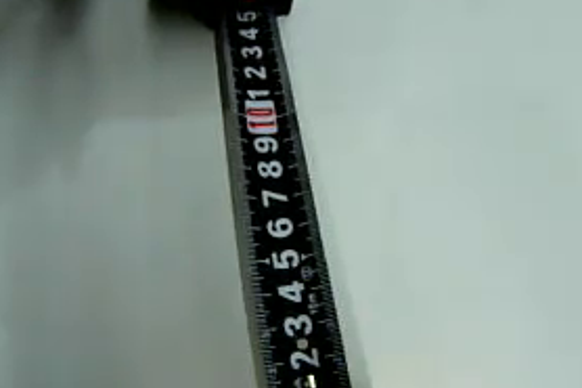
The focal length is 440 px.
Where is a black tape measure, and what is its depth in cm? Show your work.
Pixel: (287, 290)
Endpoints: (236, 231), (314, 215)
Size in pixels = sqrt((314 - 236)^2 + (231 - 215)^2) = 80 px
Actual size ≈ 2.3 cm
Distance from the camera = focal length * actual size / size in pixels = 440 * 2.3 / 80 = 12.6 cm
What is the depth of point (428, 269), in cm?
13.5
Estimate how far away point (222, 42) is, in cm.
15.7
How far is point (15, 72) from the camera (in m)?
0.166
